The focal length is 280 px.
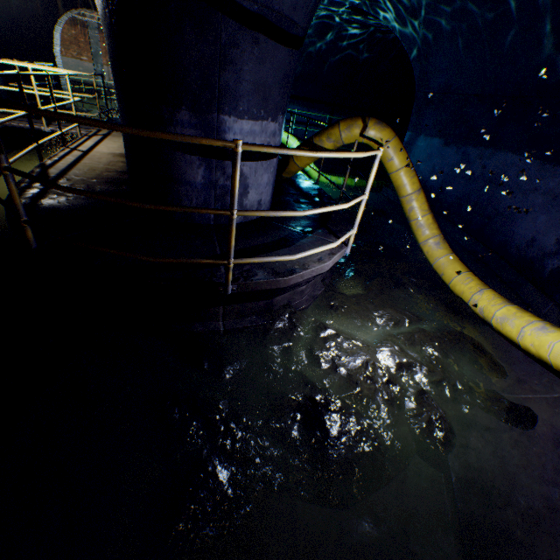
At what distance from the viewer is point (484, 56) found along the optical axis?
5.54 metres

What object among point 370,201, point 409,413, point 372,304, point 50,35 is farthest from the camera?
point 50,35

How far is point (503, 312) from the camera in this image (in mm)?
3734

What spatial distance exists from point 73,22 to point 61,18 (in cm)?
1403

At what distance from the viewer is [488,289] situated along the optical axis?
13.8 ft

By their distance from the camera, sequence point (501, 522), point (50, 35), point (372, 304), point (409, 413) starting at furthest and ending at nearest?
point (50, 35) → point (372, 304) → point (409, 413) → point (501, 522)

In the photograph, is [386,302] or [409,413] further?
[386,302]

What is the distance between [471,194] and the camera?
6195mm

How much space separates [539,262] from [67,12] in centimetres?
1754

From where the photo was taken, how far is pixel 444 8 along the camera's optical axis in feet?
18.4

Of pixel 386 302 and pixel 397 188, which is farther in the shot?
pixel 397 188

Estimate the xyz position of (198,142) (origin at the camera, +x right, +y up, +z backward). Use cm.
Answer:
(-56, 95, -192)

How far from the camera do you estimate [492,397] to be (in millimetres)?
3020

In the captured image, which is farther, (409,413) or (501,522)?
(409,413)

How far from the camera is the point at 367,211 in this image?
8.05m

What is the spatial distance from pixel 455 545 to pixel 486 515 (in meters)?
0.34

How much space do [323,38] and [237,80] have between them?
29.1 ft

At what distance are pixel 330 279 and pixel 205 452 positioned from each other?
2.97 meters

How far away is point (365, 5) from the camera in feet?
23.3

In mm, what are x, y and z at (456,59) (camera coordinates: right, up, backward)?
(3867, 4826, -6141)

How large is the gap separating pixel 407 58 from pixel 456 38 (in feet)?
17.8

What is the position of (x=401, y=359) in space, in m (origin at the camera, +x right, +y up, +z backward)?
(1.37, -0.90, -3.17)

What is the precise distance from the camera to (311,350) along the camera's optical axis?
10.6 feet
